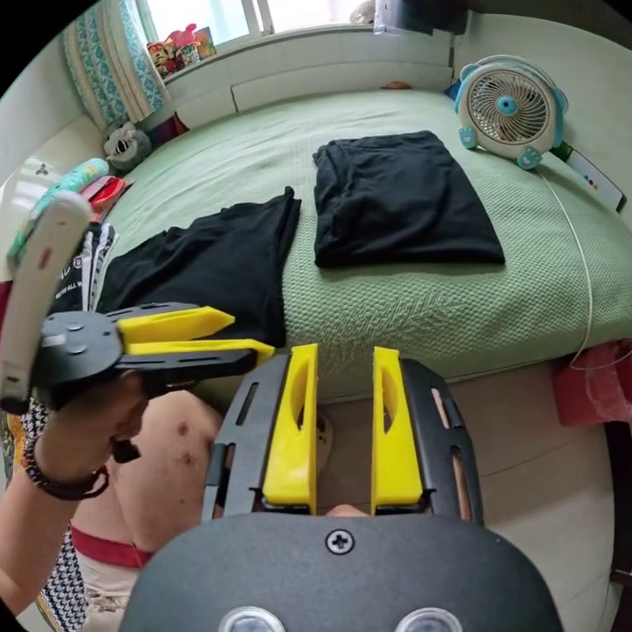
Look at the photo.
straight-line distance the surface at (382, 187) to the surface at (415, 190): 5 cm.
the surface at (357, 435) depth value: 70 cm.
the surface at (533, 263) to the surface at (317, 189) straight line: 38 cm.
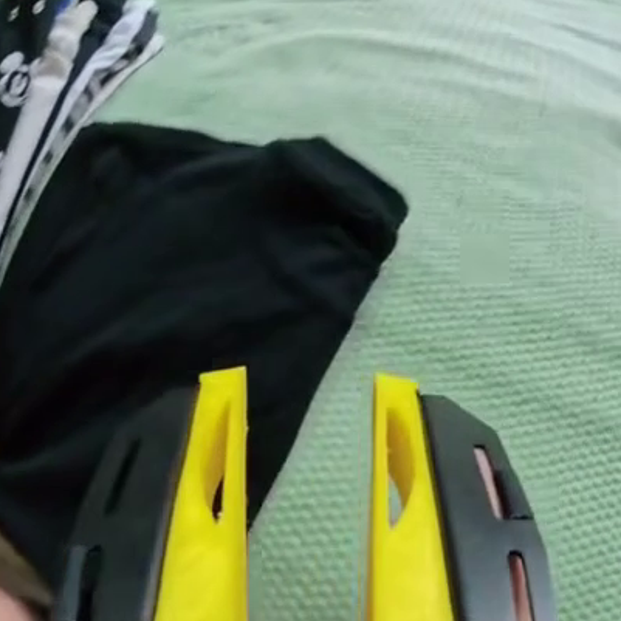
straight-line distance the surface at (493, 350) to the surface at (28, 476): 30 cm.
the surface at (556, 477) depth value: 21 cm.
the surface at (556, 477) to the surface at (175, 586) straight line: 22 cm.
